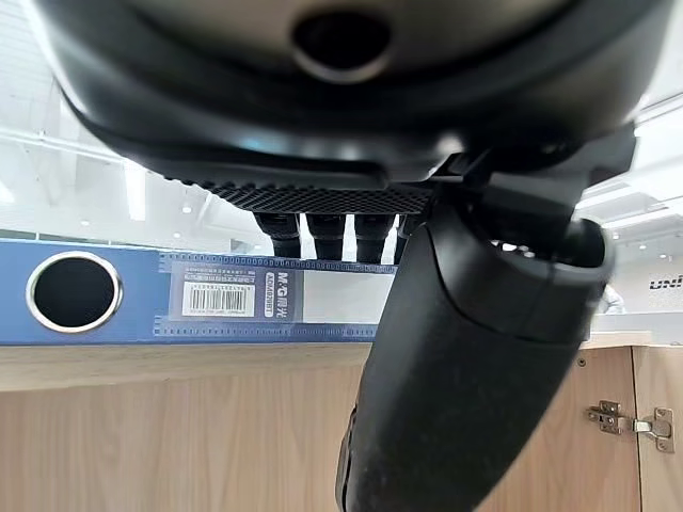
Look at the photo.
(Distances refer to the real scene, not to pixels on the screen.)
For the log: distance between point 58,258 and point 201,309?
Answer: Around 43 millimetres.
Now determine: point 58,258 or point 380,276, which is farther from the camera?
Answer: Point 380,276.
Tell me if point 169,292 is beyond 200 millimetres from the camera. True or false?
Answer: False.
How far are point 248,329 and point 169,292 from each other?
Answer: Around 29 millimetres.
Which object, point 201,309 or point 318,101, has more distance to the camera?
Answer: Point 201,309.
